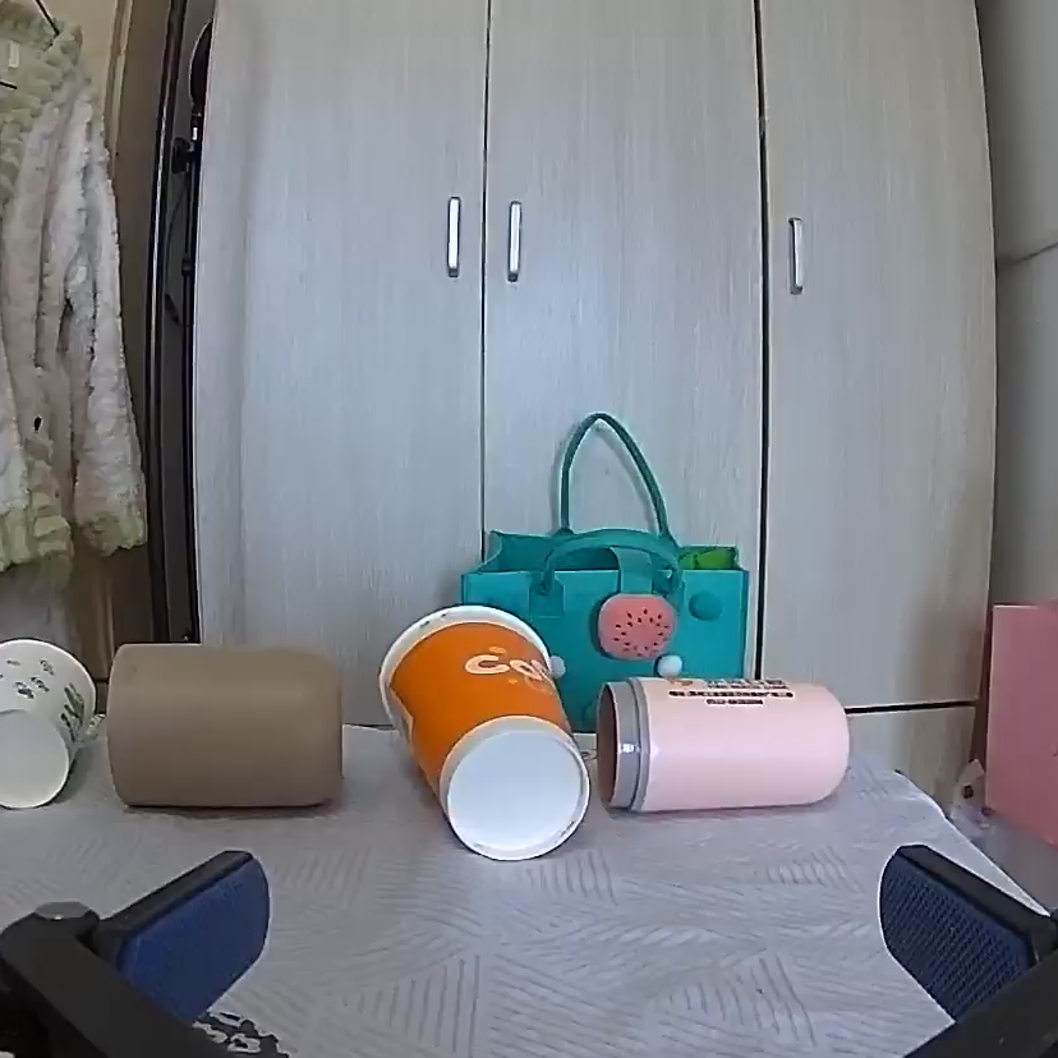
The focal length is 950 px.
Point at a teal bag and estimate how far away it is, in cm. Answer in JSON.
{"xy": [620, 602], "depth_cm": 93.4}
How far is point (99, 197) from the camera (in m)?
0.914
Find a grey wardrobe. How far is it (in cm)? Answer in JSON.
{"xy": [556, 136], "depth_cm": 103.8}
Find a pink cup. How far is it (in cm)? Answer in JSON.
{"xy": [676, 746], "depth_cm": 41.0}
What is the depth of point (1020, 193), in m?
1.099
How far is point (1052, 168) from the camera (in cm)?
101.2
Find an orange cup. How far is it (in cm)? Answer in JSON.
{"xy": [470, 695], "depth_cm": 39.8}
